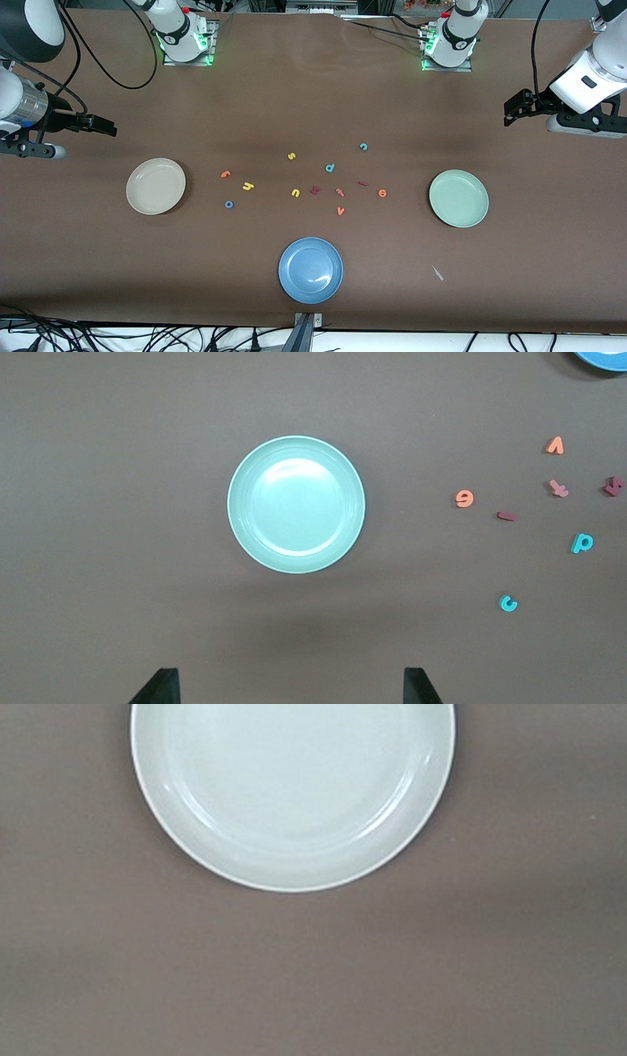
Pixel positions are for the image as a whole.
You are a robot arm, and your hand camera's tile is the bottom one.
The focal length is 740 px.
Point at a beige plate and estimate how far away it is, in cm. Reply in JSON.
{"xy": [292, 729], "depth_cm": 46.8}
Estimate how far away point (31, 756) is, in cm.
48.1
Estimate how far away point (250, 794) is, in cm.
48.2
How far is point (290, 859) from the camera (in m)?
0.489
